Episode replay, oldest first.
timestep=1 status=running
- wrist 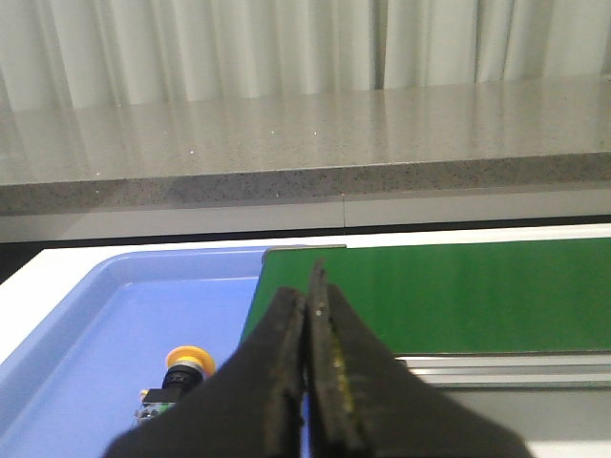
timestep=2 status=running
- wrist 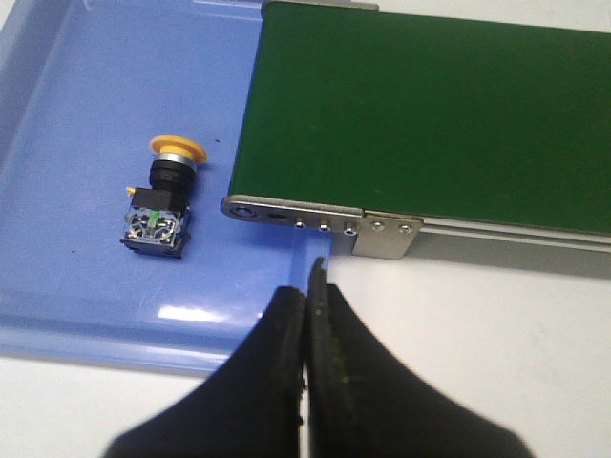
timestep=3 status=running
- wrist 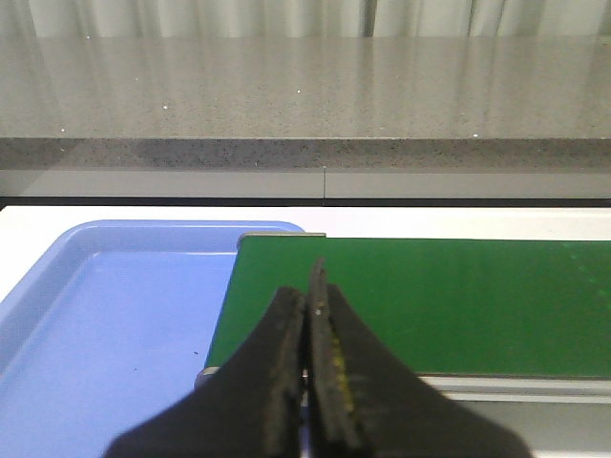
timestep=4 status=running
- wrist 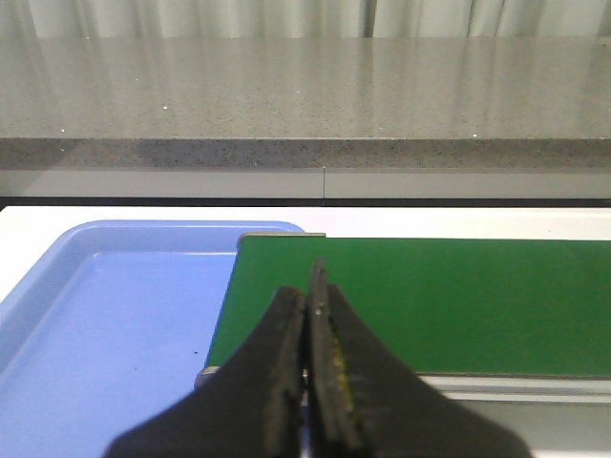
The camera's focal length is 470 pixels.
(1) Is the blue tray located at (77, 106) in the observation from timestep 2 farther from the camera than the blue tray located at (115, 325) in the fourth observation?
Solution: No
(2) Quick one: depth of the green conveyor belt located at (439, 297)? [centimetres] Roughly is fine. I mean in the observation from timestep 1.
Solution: ~35 cm
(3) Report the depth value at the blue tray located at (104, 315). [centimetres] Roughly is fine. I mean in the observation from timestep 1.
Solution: ~48 cm
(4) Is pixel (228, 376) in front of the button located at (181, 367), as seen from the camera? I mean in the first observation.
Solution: Yes
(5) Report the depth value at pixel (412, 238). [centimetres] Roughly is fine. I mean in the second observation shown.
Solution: ~28 cm
